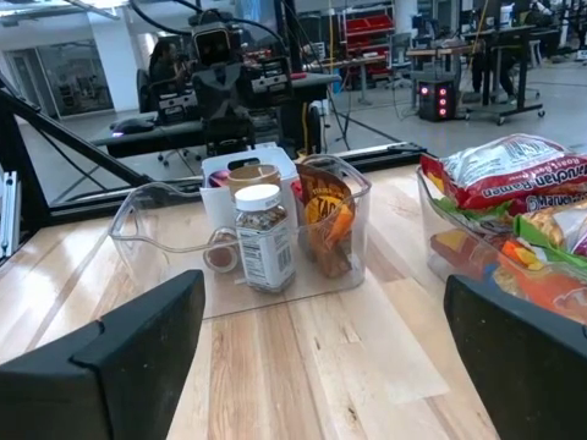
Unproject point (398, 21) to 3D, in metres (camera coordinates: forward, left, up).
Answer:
(4.898, -1.293, 2.457)

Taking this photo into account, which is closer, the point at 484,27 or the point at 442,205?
the point at 442,205

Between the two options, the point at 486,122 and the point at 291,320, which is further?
the point at 486,122

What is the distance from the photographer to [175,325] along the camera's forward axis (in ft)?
0.28

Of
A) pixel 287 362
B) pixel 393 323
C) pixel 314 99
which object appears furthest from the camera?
pixel 314 99

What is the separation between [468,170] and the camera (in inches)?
13.80

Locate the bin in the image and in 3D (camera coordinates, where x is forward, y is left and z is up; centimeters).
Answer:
(314, 280), at (41.9, -2.2, -6.4)

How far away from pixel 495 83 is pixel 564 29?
5.218ft

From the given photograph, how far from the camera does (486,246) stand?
0.34m

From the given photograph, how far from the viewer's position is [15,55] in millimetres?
4458

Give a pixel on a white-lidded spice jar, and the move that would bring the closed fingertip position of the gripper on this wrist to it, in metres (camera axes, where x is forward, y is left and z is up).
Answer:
(263, 235), offset (0.272, 0.039, 0.005)

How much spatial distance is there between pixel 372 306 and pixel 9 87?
681 mm

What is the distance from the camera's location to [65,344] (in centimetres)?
6.4

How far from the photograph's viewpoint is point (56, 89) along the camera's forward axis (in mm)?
4654

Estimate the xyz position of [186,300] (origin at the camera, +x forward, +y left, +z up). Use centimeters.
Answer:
(9.0, 2.4, -1.8)

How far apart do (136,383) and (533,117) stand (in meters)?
5.23

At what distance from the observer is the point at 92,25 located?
4609mm

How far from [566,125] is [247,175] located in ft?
15.34

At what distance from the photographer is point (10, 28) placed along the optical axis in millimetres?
4406
